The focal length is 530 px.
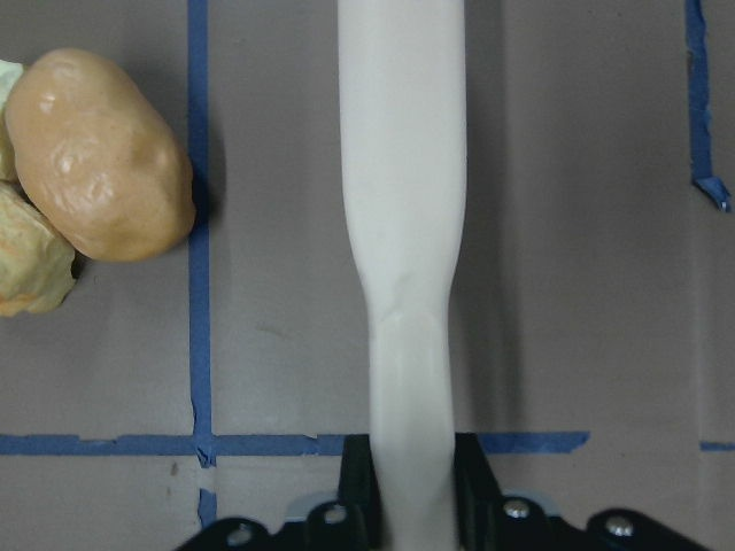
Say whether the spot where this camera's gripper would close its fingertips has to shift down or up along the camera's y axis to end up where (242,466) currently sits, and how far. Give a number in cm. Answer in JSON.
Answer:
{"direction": "down", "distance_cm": 3.4}

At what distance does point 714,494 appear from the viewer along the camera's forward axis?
24.6 cm

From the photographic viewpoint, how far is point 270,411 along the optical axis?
0.838 ft

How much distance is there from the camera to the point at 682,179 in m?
0.25

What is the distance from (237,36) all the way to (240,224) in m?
0.09

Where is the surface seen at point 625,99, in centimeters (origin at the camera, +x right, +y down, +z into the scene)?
(12.1, -8.4, 25.3)

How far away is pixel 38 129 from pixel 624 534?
0.23 metres

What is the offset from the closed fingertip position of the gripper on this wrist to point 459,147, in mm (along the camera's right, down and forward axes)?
(16, -96, 2)

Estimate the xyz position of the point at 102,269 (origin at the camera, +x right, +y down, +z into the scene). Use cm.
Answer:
(-13.1, -0.3, 26.1)

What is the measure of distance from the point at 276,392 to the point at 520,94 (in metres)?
0.18

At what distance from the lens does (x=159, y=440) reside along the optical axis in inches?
10.14

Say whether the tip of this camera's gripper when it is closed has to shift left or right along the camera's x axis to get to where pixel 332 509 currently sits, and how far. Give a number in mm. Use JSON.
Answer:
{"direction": "left", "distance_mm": 20}

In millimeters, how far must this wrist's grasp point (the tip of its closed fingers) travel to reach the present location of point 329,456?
103

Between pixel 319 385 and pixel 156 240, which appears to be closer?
pixel 156 240

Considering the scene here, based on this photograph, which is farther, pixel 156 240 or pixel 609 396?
pixel 609 396

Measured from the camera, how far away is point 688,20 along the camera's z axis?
9.95 inches

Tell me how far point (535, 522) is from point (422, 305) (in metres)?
0.07

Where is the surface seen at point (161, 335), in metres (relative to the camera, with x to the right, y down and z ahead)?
(-0.101, 0.029, 0.259)

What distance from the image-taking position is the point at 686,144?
251 mm

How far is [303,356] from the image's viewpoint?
0.839ft

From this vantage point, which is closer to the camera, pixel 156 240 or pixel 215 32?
pixel 156 240

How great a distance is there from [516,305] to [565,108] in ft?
0.32

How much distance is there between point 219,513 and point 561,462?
0.16m

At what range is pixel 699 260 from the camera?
25.0 centimetres

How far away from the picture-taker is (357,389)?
254 millimetres
